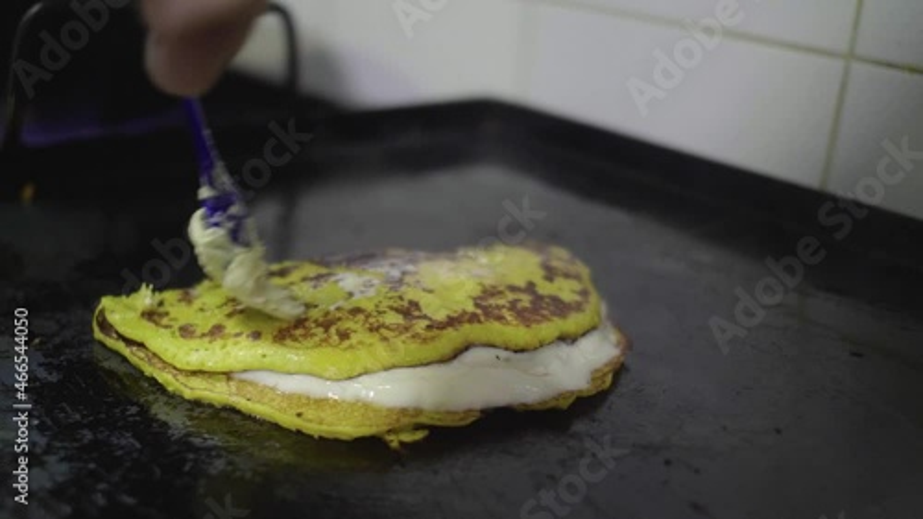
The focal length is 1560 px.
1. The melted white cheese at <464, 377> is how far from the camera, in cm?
The camera is separated from the melted white cheese at <464, 377> by 55.2 cm.
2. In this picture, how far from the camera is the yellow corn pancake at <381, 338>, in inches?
The yellow corn pancake at <381, 338> has a depth from the camera of 21.8 in.
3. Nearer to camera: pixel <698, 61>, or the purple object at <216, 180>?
From the camera's viewpoint, the closer of pixel <698, 61> and the purple object at <216, 180> is the purple object at <216, 180>.
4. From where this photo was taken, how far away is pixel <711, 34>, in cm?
The depth of pixel <711, 34> is 74.5 cm.
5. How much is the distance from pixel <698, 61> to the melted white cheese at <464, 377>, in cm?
The vector from pixel <698, 61> to the melted white cheese at <464, 377> has a length of 27.1 cm.
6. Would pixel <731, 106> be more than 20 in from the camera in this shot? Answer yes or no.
yes
